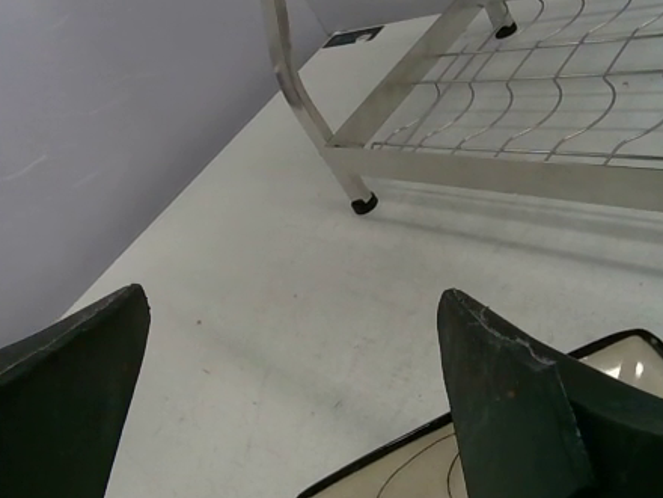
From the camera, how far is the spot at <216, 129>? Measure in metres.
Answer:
0.855 metres
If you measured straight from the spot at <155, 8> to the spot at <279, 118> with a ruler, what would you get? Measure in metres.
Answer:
0.219 metres
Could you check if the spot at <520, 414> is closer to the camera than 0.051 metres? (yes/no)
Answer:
no
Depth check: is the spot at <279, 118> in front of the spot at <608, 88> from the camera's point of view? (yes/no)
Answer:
no
